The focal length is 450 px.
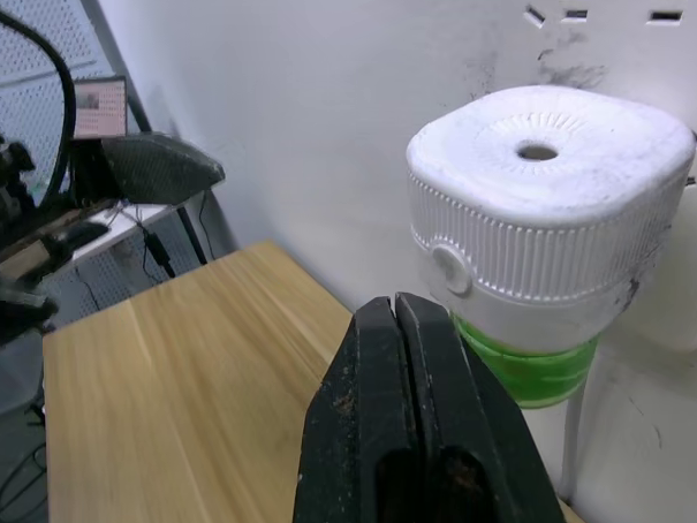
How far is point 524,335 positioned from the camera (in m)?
0.112

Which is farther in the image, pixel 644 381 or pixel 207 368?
pixel 207 368

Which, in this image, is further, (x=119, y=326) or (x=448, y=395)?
(x=119, y=326)

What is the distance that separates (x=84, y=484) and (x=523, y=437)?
404mm

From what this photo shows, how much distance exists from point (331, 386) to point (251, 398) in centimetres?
34.1

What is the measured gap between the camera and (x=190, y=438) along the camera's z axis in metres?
0.367

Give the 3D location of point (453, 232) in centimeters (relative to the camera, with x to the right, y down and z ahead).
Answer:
(2.6, -0.7, 11.0)

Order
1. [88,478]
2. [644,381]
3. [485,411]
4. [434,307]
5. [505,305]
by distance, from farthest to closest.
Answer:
[88,478] > [644,381] > [505,305] > [434,307] > [485,411]

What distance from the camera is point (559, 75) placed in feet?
0.491

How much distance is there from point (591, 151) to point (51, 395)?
0.529 meters

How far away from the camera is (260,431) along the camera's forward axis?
0.356 m

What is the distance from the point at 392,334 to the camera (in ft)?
0.249

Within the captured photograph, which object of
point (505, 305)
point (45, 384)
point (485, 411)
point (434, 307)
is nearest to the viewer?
point (485, 411)

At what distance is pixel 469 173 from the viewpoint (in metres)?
0.106

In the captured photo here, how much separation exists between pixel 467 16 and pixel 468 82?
0.085 feet

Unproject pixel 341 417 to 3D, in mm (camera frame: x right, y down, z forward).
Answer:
(-1, 23, 65)

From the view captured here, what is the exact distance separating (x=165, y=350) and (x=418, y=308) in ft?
1.481

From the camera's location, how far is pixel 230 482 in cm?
32.4

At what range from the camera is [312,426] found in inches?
2.56

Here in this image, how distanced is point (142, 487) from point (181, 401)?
80 mm

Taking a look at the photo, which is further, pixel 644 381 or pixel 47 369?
pixel 47 369

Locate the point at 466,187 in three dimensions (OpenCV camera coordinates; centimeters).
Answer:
(2.7, -1.7, 10.4)

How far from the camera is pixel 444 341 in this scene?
0.242 ft
